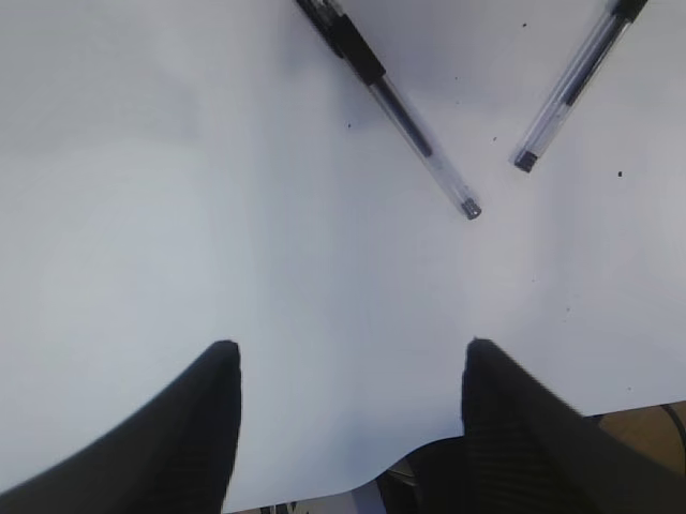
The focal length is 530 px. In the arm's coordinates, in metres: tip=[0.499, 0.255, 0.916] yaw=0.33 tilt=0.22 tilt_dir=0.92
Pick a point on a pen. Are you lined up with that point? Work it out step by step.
Pen: pixel (442, 170)
Going straight down, the gripper lands at: (297, 234)
Gap right in the image ≈ 0.070 m
Gap up in the image ≈ 0.030 m
Image right, in the arm's axes = (cos(yaw), sin(yaw)) = (cos(0.33), sin(0.33)) = (0.946, 0.324)
Image up, in the arm's axes = (-sin(yaw), cos(yaw)) = (-0.324, 0.946)
Move = gap right × image right + gap up × image up = 0.070 × (0.946, 0.324) + 0.030 × (-0.324, 0.946) = (0.057, 0.051) m
Goal = tip + move = (0.499, 0.255) + (0.057, 0.051) = (0.556, 0.306) m
Distance to move = √(0.057² + 0.051²) = 0.076 m
Lined up (within 0.02 m)? 0.076 ≥ 0.02, so no
